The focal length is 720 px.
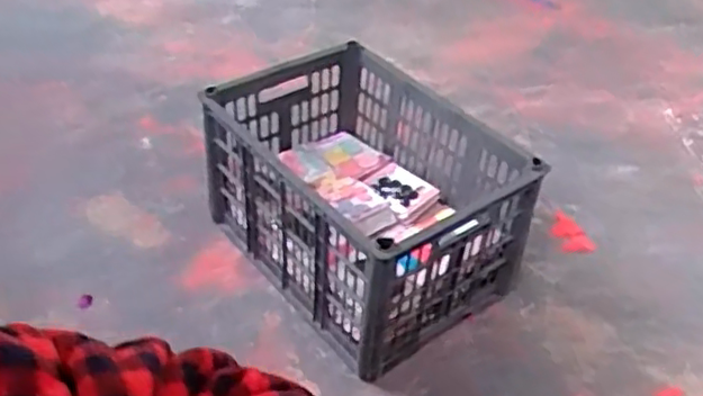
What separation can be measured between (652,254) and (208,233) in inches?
32.83

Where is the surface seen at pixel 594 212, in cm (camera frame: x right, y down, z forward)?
(49.9, 2.9, 148.2)

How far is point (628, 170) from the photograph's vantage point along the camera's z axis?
1524 millimetres

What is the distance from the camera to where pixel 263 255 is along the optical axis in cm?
130.0

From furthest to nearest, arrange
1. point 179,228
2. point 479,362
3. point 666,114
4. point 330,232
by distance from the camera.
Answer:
1. point 666,114
2. point 179,228
3. point 479,362
4. point 330,232

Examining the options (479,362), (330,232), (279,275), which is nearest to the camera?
(330,232)

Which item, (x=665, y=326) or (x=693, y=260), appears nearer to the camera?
(x=665, y=326)

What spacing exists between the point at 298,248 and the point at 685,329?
655 millimetres

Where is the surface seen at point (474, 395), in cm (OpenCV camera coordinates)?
(19.0, 30.7, 111.8)

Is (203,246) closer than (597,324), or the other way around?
(597,324)

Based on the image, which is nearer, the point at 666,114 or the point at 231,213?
the point at 231,213

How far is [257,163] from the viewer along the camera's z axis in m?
1.160

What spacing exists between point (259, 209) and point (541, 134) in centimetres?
71.4

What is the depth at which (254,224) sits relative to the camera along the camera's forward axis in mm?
1265

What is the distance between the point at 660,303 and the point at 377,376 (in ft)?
1.699

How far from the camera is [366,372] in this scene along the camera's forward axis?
108.9 cm

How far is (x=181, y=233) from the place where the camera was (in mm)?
1417

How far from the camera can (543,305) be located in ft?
4.090

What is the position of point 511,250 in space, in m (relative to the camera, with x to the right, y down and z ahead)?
(0.257, 0.084, 1.159)

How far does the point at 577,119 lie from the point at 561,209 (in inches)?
10.97

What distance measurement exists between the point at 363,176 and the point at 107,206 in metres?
0.523

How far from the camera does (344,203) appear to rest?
1.240m

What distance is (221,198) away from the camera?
4.409 feet
